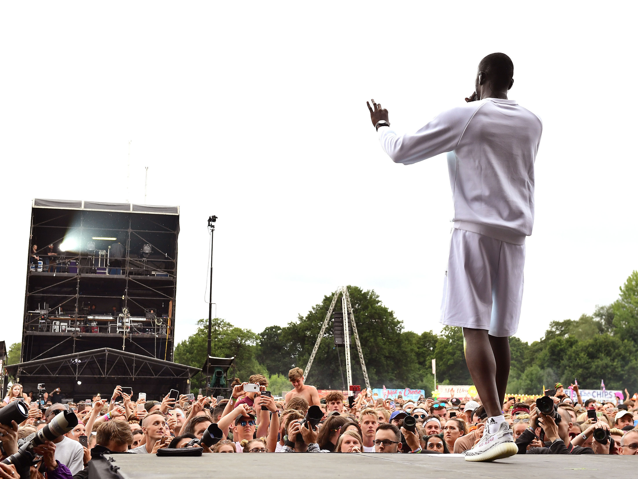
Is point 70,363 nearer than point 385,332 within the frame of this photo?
Yes

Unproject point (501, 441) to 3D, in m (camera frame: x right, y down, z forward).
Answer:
(0.75, 0.83, 2.68)

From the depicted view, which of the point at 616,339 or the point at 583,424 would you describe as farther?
the point at 616,339

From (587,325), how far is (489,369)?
78.1 m

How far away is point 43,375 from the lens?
2328cm

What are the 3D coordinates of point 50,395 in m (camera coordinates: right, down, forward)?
(-8.49, 4.93, 20.89)

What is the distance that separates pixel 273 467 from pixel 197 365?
60.4m

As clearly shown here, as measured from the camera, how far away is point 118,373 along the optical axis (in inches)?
1069

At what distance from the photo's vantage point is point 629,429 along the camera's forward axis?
19.3 feet

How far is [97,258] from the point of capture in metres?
29.3

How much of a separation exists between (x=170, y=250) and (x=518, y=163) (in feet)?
88.1

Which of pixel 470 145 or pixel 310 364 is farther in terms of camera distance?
pixel 310 364

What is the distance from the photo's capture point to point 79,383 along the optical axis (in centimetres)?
2464

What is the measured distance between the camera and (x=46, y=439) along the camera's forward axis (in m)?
2.63

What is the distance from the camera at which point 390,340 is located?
60.2 m

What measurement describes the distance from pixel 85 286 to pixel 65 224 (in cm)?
287

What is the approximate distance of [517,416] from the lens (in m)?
6.01

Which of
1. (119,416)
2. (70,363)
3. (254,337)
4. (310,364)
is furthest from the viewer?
(254,337)

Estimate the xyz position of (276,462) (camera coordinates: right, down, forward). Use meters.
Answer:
(-0.16, 0.83, 2.44)

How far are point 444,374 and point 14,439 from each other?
71.3 meters

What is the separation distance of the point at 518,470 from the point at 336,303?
57904 millimetres

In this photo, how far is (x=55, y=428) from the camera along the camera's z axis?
2.54m

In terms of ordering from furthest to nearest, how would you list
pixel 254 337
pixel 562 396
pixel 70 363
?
pixel 254 337 → pixel 70 363 → pixel 562 396
